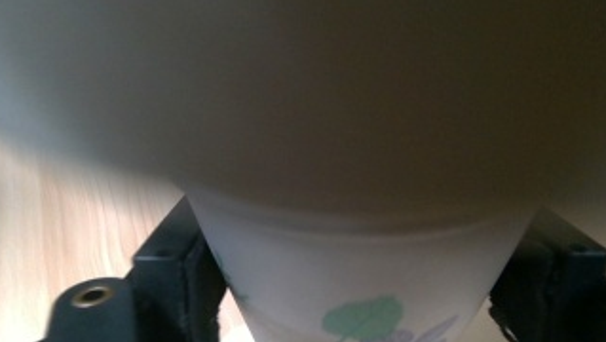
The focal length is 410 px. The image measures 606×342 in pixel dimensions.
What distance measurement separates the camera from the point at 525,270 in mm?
75

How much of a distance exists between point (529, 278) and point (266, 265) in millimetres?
49

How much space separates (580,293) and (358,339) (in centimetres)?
3.8

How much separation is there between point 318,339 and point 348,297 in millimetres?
12

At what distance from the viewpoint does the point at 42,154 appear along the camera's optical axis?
1.019 ft

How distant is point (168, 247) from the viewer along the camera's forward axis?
0.071 m

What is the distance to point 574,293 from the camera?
2.66 inches

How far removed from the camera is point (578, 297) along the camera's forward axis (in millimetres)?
68

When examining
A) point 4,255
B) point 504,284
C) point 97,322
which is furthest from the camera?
point 4,255

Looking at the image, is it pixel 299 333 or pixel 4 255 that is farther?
pixel 4 255

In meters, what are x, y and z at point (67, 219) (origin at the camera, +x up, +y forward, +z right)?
(-0.030, 0.258, -0.145)

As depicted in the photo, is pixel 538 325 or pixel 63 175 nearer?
pixel 538 325

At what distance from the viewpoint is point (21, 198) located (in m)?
0.273

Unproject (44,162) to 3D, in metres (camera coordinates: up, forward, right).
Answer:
(0.006, 0.302, -0.186)

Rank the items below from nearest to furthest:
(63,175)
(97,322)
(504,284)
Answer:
(97,322) → (504,284) → (63,175)

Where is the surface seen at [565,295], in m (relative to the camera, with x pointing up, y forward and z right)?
(-0.021, 0.068, 0.044)

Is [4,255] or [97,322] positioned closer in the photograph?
[97,322]

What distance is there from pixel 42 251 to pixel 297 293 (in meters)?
0.230

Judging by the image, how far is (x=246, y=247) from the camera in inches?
2.54

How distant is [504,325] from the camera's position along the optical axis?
0.271ft

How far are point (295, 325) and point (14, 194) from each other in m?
0.281

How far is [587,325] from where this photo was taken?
6.8 centimetres
